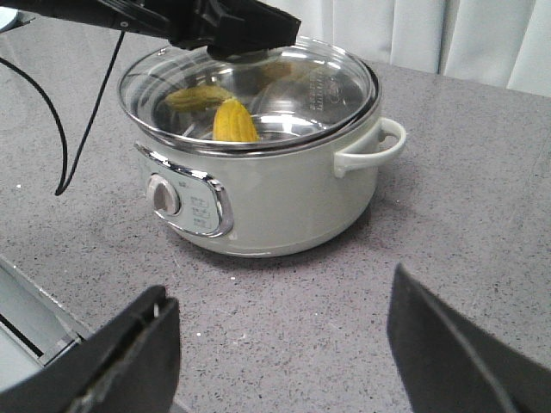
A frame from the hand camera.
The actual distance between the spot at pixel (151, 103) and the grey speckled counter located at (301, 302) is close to 0.239 m.
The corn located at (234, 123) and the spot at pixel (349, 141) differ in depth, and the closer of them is the spot at pixel (349, 141).
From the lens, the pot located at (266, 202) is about 0.350 m away.
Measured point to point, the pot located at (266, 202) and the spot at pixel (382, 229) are 0.154 m apart.
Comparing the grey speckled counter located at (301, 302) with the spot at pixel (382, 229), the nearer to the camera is the grey speckled counter located at (301, 302).
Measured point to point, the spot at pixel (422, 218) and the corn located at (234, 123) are 0.223 m apart.
